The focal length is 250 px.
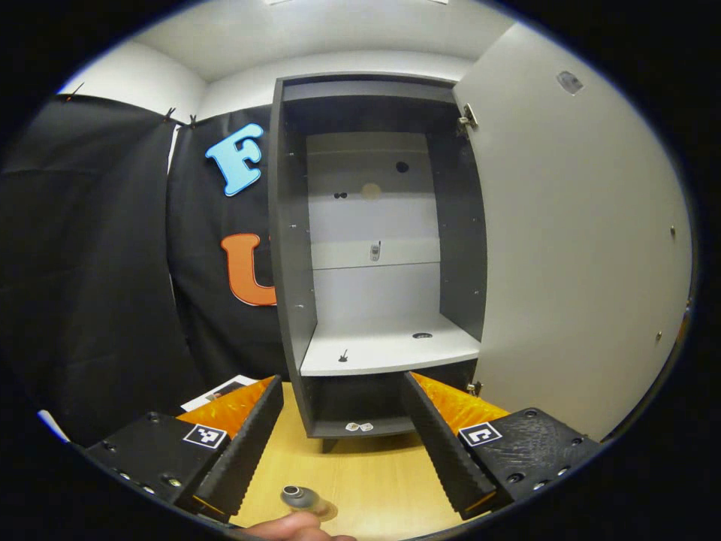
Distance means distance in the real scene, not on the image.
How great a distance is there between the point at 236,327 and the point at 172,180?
75.9 cm

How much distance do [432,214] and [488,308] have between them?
1.128 ft

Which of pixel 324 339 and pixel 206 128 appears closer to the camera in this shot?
pixel 324 339

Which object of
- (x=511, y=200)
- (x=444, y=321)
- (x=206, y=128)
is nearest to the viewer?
(x=511, y=200)

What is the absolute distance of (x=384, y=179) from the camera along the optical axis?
610 millimetres

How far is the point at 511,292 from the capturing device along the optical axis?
319mm

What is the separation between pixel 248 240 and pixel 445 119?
2.464 feet

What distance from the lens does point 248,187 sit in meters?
0.782

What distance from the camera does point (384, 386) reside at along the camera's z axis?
1.852ft

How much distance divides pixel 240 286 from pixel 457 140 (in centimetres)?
82.9

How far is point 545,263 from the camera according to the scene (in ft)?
0.793

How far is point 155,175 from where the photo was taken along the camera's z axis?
24.04 inches

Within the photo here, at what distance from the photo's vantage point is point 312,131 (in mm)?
537

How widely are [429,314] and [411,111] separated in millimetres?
579

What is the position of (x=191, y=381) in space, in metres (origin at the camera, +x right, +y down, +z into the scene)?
(-0.689, 0.523, 0.710)

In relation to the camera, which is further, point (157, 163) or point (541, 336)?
point (157, 163)

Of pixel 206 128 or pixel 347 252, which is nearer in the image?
pixel 347 252

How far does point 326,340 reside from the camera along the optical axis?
1.602ft

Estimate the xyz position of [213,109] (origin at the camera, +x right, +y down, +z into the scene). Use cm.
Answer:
(-68.4, -88.9, 73.0)

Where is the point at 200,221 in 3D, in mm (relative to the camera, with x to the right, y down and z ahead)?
(-611, -219, 761)

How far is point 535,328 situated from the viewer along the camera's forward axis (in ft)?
0.849

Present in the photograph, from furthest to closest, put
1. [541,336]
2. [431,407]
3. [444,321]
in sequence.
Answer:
[444,321] > [541,336] > [431,407]

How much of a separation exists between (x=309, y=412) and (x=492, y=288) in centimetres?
42.3
